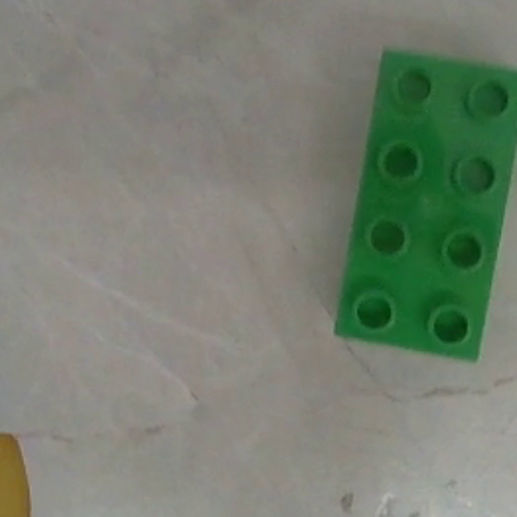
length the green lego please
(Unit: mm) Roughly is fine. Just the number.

63

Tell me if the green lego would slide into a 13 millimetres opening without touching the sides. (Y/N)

N

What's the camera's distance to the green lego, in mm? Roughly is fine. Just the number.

166

